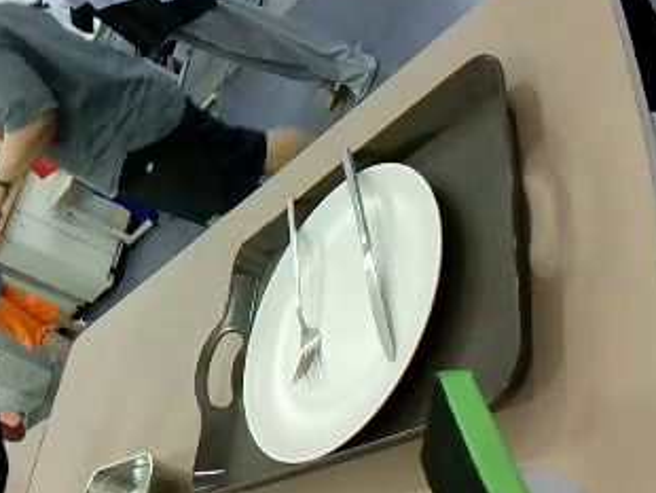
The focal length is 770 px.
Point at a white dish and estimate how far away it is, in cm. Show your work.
Location: (301, 420)
Edge pixels: (272, 455), (414, 172)
Span in the image = √((414 - 272)² + (455 - 172)²) = 317 px
Actual span ≈ 25.2 cm
Distance = focal length · actual span / span in the image = 770 · 25.2 / 317 = 61.2 cm
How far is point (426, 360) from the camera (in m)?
0.512
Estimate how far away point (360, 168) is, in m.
0.688
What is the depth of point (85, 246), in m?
4.691
